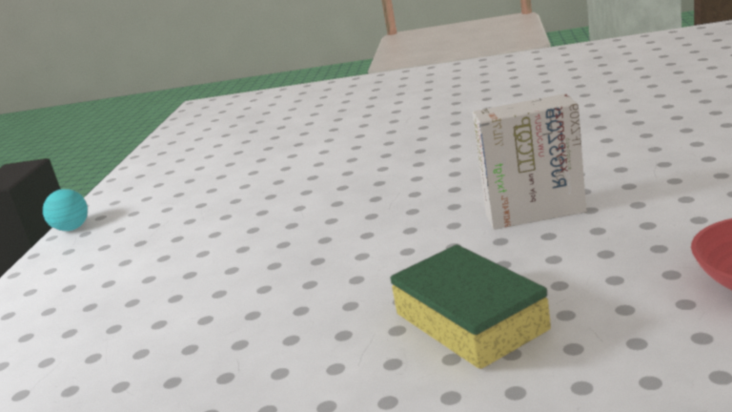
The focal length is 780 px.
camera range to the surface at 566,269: 52.1cm
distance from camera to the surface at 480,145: 57.1cm
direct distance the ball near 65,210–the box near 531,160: 42.7cm
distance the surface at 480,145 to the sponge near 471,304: 16.0cm
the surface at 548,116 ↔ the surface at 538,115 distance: 0.7cm
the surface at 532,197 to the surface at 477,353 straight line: 18.2cm
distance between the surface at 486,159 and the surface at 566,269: 10.0cm
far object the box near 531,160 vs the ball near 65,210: The ball
